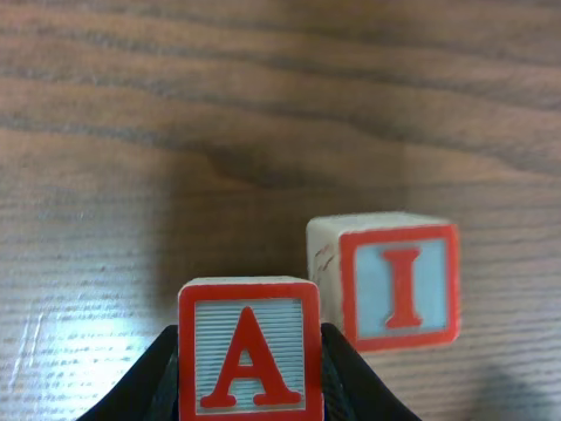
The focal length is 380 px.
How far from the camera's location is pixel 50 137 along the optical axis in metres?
0.10

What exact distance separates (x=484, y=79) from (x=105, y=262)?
13.1 centimetres

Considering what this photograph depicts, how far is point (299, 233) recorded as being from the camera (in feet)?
0.39

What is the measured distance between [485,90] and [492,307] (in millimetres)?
71

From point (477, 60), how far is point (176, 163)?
10.0cm

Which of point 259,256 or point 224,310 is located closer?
point 224,310

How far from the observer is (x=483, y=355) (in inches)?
5.24

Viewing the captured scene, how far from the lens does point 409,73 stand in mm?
121

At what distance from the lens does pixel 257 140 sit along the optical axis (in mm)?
114

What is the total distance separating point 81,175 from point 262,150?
54mm

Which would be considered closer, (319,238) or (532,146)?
(319,238)

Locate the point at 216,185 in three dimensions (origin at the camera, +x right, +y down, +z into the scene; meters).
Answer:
(-0.020, -0.007, 0.113)

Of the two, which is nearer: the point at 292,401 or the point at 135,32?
the point at 292,401

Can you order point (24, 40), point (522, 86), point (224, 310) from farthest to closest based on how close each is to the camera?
point (522, 86)
point (24, 40)
point (224, 310)

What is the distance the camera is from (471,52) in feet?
0.41

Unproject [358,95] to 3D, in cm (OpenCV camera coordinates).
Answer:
(2.4, -3.5, 11.9)

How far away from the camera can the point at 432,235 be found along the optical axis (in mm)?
94

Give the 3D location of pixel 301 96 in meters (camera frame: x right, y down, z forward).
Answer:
(0.006, -0.034, 0.116)

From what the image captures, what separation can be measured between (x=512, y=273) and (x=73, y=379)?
14.5 cm

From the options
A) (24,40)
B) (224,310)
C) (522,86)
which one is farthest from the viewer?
(522,86)

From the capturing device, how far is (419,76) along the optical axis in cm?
12.2

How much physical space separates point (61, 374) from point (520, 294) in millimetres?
150

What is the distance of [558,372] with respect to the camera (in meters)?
0.14
